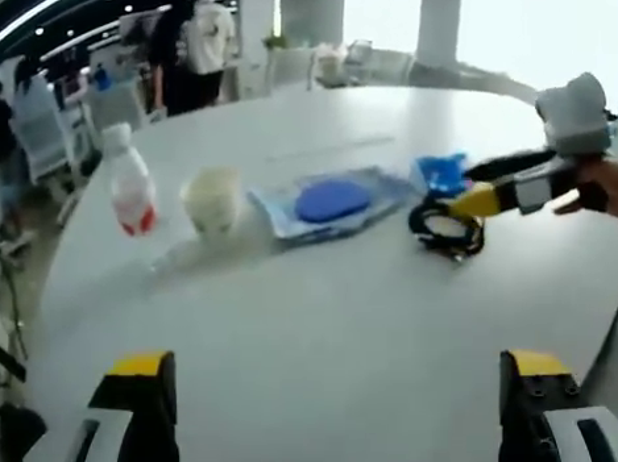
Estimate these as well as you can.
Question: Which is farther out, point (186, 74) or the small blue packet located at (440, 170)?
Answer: point (186, 74)

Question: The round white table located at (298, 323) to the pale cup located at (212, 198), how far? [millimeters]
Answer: around 152 millimetres

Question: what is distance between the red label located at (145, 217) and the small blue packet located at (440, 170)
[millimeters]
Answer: around 424 millimetres

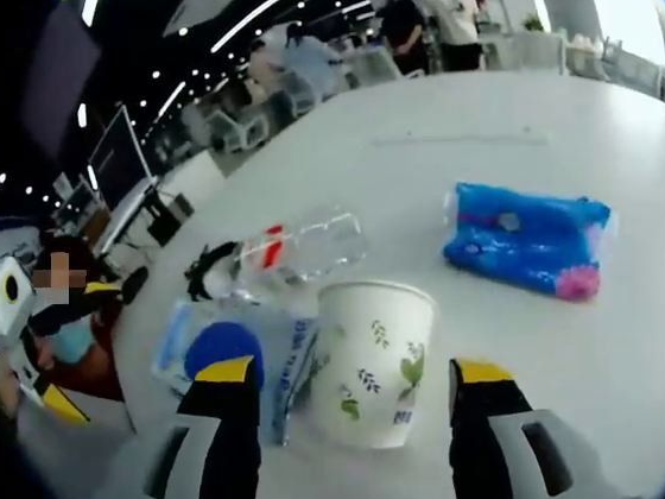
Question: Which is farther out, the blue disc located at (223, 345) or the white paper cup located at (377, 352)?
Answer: the blue disc

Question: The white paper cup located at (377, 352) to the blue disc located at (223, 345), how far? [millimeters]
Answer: around 168 millimetres

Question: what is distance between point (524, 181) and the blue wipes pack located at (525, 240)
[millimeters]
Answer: around 106 millimetres

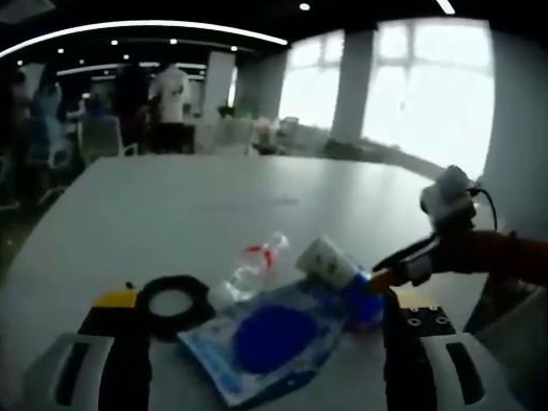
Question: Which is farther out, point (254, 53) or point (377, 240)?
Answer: point (254, 53)

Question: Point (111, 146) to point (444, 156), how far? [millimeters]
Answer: around 3366 millimetres

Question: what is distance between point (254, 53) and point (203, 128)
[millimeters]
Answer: around 3890 millimetres

